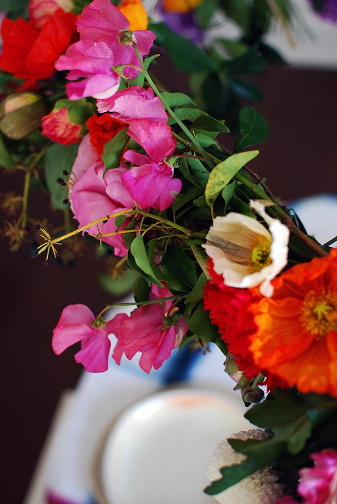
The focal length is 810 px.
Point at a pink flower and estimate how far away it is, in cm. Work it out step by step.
Pixel: (101, 202)
Edges: (92, 164), (115, 254)
Apparent size = sqrt((115 - 92)^2 + (254 - 164)^2) = 93 px
True size: about 5.9 cm
Distance from the camera = focal length * true size / apparent size = 810 * 5.9 / 93 = 51.4 cm
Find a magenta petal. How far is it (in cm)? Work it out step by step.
Pixel: (134, 105)
Edges: (98, 102), (163, 108)
Apparent size = sqrt((163 - 98)^2 + (108 - 102)^2) = 65 px
True size: about 3.9 cm
Distance from the camera = focal length * true size / apparent size = 810 * 3.9 / 65 = 48.6 cm
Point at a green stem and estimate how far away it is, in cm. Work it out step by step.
Pixel: (172, 113)
Edges: (134, 45), (212, 167)
Apparent size = sqrt((212 - 134)^2 + (167 - 45)^2) = 145 px
True size: about 8.5 cm
Distance from the camera = focal length * true size / apparent size = 810 * 8.5 / 145 = 47.5 cm
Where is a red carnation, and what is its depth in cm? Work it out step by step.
Pixel: (233, 322)
Edges: (210, 282), (254, 377)
Apparent size = sqrt((254 - 210)^2 + (377 - 282)^2) = 105 px
True size: about 5.7 cm
Distance from the camera = focal length * true size / apparent size = 810 * 5.7 / 105 = 44.0 cm
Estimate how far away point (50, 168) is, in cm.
62.3
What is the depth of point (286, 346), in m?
0.427
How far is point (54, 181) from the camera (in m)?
0.622
